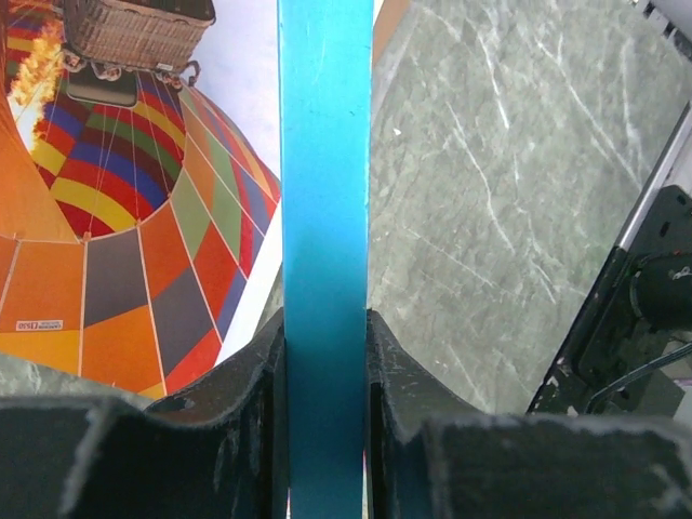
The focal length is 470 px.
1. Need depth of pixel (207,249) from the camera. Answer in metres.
0.310 metres
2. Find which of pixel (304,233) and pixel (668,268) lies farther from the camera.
pixel (668,268)
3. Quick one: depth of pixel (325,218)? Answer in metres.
0.107 metres
